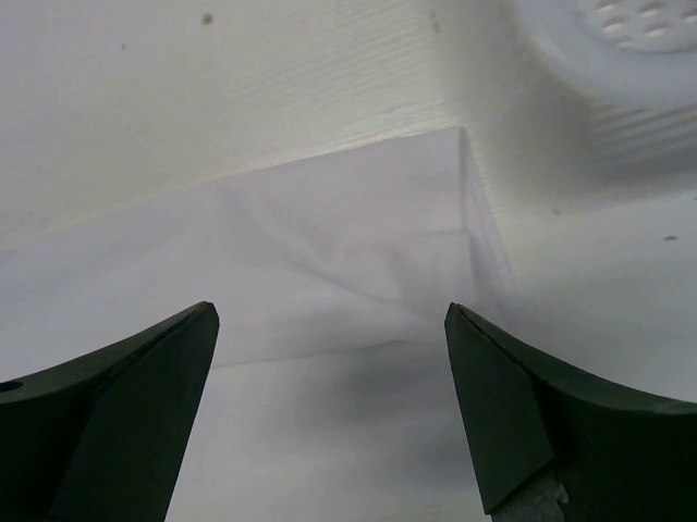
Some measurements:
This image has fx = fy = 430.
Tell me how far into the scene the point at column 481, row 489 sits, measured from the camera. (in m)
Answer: 0.112m
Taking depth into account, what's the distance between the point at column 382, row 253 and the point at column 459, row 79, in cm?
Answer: 9.6cm
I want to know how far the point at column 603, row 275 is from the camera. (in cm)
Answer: 20.3cm
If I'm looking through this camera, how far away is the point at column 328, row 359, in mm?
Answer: 233mm
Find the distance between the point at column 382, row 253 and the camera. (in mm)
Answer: 225mm
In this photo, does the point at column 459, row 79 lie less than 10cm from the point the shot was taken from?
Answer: Nope
